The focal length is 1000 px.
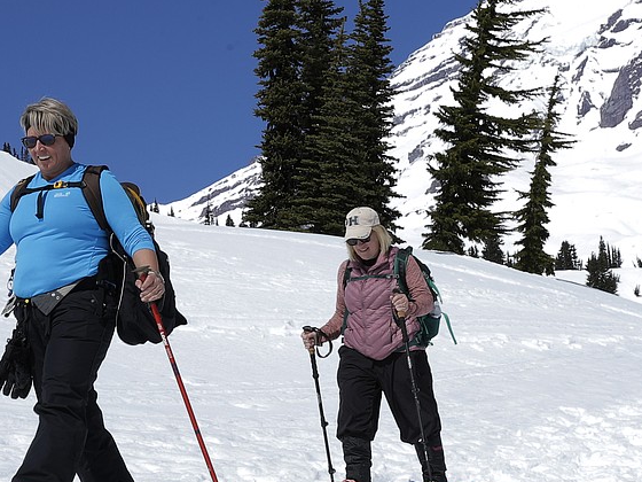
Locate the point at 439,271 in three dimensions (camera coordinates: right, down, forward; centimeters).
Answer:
(303, 77, 2534)

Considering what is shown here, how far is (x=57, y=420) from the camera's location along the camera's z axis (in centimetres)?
520

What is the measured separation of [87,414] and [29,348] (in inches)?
18.7

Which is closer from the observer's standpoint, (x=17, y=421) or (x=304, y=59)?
(x=17, y=421)

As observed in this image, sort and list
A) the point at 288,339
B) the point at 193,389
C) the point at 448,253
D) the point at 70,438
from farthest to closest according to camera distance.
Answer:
the point at 448,253 > the point at 288,339 > the point at 193,389 > the point at 70,438

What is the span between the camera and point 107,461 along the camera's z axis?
5.73 meters

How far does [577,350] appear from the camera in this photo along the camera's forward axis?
57.4 feet

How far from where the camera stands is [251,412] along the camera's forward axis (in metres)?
11.1

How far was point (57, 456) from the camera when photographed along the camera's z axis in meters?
5.14

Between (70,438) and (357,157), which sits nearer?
(70,438)

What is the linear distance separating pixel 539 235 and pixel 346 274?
1704 inches

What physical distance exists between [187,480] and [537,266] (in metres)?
43.4

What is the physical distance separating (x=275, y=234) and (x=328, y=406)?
55.7 ft

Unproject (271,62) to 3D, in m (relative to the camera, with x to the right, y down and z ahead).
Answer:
(-1.90, -6.92, 38.96)

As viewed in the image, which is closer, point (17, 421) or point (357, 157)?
point (17, 421)

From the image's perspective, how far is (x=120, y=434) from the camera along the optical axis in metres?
9.18

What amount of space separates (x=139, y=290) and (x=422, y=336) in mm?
2744

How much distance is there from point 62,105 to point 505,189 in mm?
31104

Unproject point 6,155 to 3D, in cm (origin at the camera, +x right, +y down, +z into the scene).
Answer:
(-1948, -538, 6470)

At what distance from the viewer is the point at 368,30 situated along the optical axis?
3854cm

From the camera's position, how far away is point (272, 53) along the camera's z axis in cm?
3879

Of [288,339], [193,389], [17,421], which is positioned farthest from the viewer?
[288,339]

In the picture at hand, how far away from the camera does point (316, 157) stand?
38.5 m
